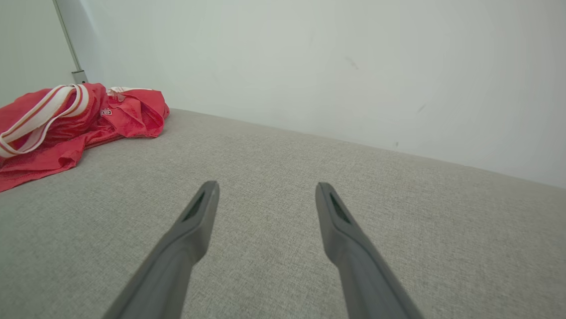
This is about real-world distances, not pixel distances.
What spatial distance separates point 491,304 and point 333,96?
50.1 cm

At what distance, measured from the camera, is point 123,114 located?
36.2 centimetres

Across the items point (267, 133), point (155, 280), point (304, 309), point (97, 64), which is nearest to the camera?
point (155, 280)

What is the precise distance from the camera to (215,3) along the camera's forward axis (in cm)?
61.6

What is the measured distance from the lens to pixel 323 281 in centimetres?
17.9

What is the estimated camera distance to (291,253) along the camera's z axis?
7.80 inches

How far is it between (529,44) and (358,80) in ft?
0.925

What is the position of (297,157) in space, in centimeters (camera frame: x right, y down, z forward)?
(1.7, -0.3, 32.1)

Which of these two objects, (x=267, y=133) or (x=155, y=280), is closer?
(x=155, y=280)

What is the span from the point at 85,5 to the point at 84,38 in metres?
0.177

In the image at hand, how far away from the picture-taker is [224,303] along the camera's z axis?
0.550 ft

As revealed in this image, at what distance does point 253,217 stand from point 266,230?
0.020 meters

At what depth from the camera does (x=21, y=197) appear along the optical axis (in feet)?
0.850

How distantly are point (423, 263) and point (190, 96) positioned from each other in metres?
0.832

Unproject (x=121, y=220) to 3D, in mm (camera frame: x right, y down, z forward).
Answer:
(-156, 59, 231)

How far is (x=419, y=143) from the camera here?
0.558m

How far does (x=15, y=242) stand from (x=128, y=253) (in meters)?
0.123

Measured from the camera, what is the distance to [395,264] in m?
0.182

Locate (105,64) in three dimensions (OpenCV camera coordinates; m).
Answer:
(-0.773, -0.414, 1.010)

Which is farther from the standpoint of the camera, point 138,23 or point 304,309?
point 138,23

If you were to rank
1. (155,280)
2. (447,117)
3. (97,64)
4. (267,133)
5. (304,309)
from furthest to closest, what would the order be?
(97,64)
(447,117)
(267,133)
(304,309)
(155,280)

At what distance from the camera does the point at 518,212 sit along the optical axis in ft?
0.773

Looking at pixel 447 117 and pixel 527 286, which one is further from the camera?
pixel 447 117
